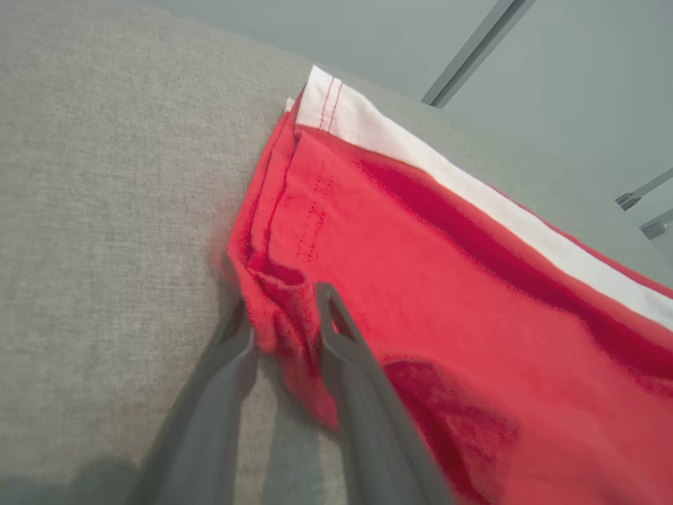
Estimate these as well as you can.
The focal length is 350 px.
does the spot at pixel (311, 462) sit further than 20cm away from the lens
no

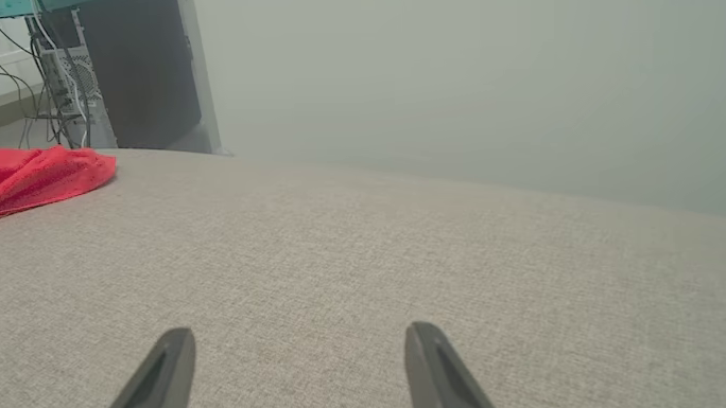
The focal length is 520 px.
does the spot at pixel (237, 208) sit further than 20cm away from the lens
yes

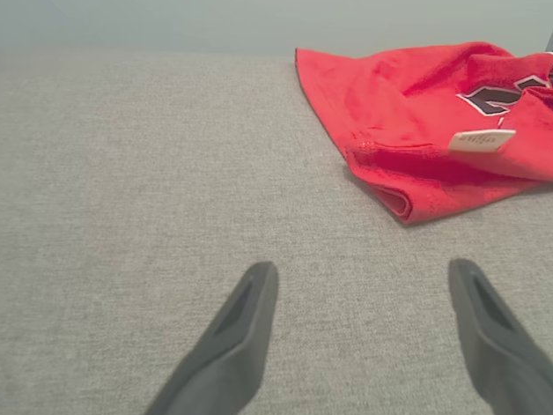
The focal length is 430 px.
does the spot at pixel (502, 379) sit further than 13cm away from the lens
no

